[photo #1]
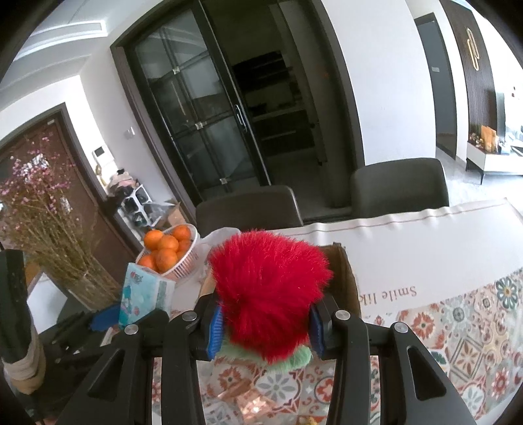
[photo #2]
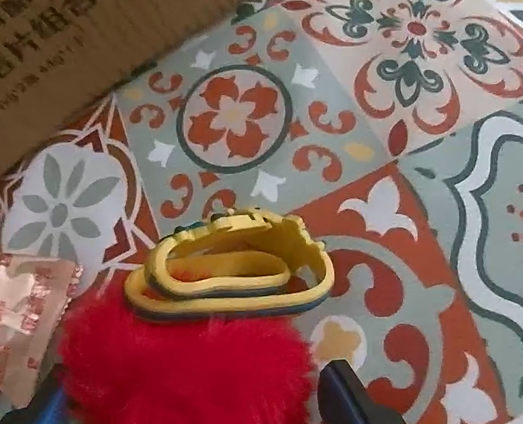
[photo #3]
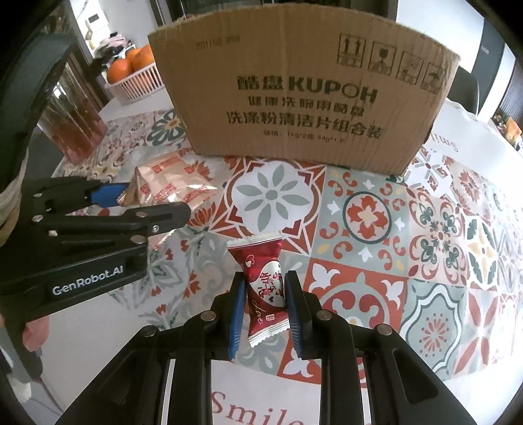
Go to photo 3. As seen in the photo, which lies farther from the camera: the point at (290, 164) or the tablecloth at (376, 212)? The point at (290, 164)
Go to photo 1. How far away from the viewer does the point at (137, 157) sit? 4.9 ft
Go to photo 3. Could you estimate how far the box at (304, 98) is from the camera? 0.4 ft
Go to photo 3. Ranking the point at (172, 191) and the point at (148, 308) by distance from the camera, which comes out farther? The point at (148, 308)
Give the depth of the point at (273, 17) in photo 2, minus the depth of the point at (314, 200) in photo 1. -5.6 ft
